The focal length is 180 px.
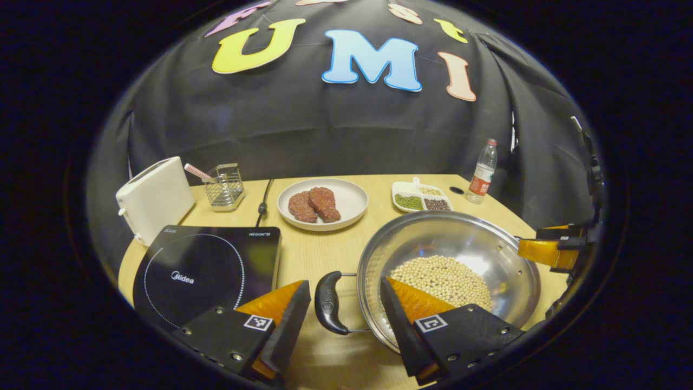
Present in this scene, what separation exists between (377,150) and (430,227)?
0.435m

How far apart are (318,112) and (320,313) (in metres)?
0.583

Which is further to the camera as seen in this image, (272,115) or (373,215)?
(272,115)

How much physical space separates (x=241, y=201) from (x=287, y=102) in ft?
1.243

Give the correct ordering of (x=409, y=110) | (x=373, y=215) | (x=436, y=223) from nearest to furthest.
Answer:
(x=436, y=223) < (x=373, y=215) < (x=409, y=110)

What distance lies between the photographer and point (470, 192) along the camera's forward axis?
18.37 inches

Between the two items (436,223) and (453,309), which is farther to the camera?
(436,223)

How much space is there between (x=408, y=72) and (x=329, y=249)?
0.716 m

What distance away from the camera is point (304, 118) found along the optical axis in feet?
1.650

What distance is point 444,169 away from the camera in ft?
2.294

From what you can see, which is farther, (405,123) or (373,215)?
(405,123)

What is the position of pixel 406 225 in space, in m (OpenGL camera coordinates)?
(0.089, -0.044, -0.243)

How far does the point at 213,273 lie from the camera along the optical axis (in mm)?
159

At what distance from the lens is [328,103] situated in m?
0.490

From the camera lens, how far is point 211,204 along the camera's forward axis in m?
0.370

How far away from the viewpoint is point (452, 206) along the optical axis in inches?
15.94

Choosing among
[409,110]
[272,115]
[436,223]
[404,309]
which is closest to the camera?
[404,309]

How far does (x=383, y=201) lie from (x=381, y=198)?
0.059ft

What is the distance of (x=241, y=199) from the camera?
43.8cm

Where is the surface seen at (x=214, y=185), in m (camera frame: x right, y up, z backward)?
(-0.367, 0.042, -0.379)

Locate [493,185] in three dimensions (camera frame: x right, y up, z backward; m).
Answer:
(0.613, 0.063, -0.527)

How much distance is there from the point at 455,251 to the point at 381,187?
331mm

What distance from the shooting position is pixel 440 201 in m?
0.436
